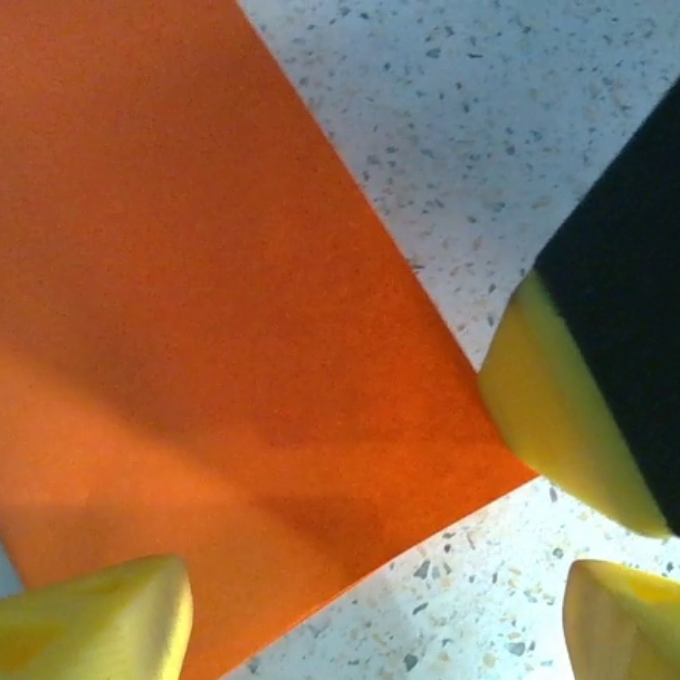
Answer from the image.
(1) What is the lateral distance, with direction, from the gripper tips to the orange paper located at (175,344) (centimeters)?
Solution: 4.3 cm left
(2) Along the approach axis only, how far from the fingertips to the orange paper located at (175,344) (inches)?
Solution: 1.9 in
